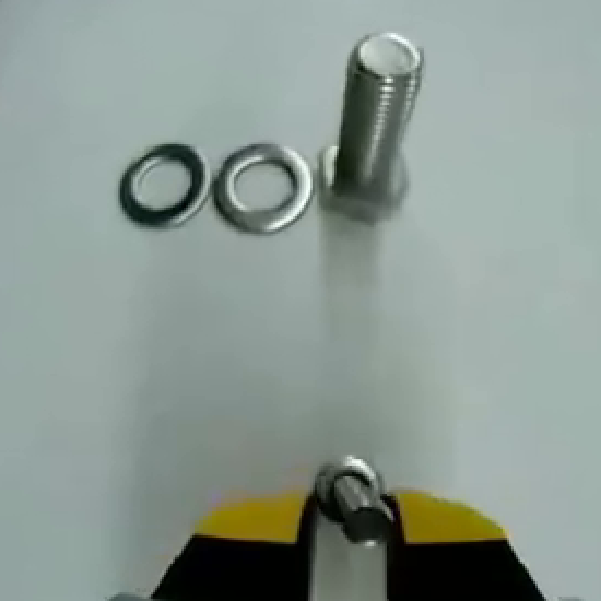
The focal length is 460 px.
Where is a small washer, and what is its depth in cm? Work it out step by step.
Pixel: (256, 219)
Edge pixels: (215, 189), (313, 189)
Apparent size = 313 - 215 = 98 px
True size ≈ 3.5 cm
Depth = focal length * true size / apparent size = 460 * 3.5 / 98 = 16.4 cm
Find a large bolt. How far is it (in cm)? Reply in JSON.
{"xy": [363, 173], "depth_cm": 14.1}
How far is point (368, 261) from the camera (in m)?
0.155
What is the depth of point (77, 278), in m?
0.148
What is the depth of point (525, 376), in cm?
14.6
